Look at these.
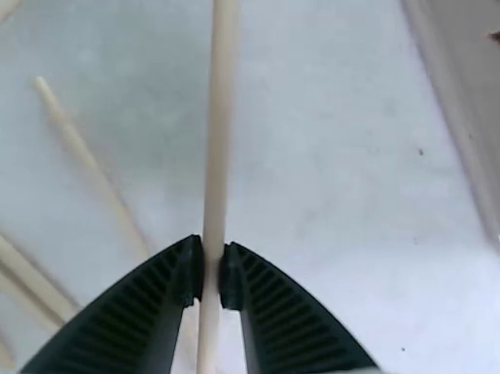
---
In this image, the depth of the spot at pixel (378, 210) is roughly 0.161 m.
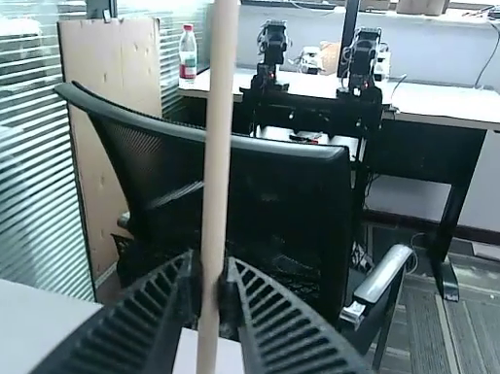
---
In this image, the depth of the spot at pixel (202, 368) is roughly 0.146 m.
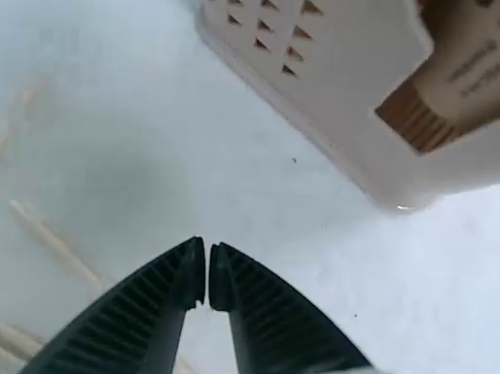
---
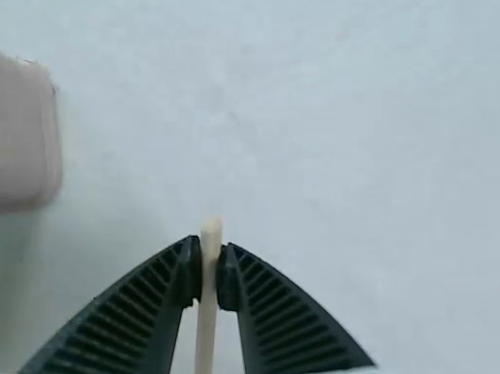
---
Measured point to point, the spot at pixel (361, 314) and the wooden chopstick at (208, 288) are 0.086 m apart.
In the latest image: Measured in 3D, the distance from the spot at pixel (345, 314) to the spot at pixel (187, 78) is 0.126 m.
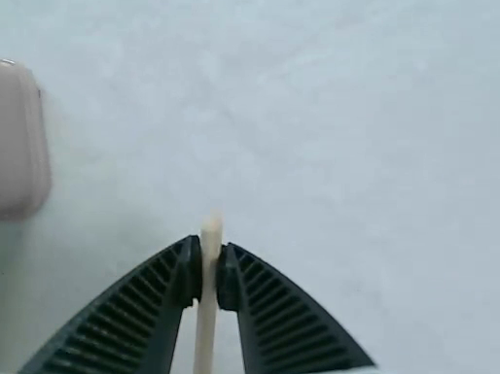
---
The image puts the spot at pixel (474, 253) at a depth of 0.178 m.
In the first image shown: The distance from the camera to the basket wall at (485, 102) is 0.141 m.
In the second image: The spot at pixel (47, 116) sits 0.910 m from the camera.
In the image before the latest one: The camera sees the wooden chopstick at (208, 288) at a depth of 0.138 m.
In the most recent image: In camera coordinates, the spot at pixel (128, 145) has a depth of 0.191 m.
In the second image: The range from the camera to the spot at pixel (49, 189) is 0.940 m.
